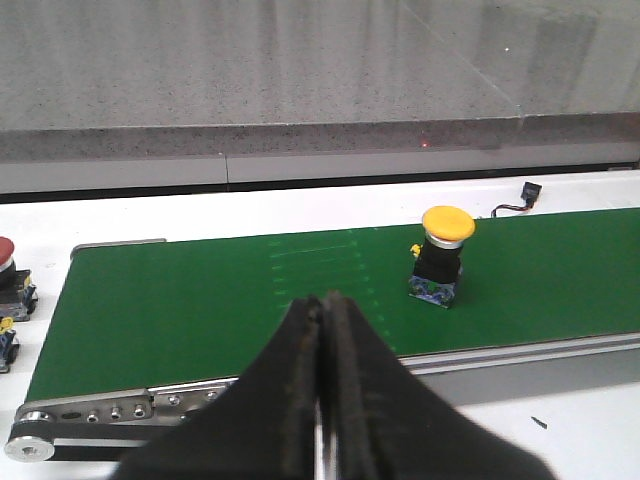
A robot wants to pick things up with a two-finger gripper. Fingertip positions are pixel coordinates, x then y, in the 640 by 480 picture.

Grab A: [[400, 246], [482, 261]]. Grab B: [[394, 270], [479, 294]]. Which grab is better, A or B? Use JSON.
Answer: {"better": "A", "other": "misses"}

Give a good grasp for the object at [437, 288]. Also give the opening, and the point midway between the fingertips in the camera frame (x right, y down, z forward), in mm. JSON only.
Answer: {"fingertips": [[403, 240], [480, 260]], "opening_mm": 59, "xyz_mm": [93, 25, 378]}

